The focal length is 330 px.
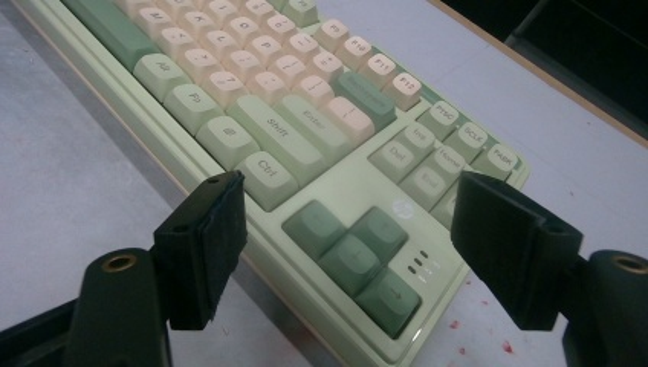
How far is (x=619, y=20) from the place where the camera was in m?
1.187

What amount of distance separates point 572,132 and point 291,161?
29.9 centimetres

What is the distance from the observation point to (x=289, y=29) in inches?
7.46

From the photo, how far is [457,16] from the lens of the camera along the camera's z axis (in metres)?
0.435

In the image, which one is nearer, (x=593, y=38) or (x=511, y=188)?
(x=511, y=188)

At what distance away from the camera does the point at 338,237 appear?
127 millimetres

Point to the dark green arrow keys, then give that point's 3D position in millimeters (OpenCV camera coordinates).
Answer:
(355, 253), at (12, 26, 122)

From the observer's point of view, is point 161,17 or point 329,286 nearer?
point 329,286

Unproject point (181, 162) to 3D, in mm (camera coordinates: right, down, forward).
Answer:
(-57, -8, 134)

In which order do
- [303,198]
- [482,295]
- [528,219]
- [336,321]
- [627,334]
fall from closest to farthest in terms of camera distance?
[627,334]
[528,219]
[336,321]
[303,198]
[482,295]

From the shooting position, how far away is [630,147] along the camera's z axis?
0.324m

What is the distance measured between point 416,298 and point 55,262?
129 millimetres

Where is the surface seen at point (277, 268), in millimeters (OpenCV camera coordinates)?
(-17, 31, 121)

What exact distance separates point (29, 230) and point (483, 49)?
1.329 ft

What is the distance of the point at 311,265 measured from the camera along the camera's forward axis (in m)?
0.121

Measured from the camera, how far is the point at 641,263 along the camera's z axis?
63 millimetres

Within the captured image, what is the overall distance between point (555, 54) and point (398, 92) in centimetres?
156.3

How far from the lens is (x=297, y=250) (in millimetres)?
123
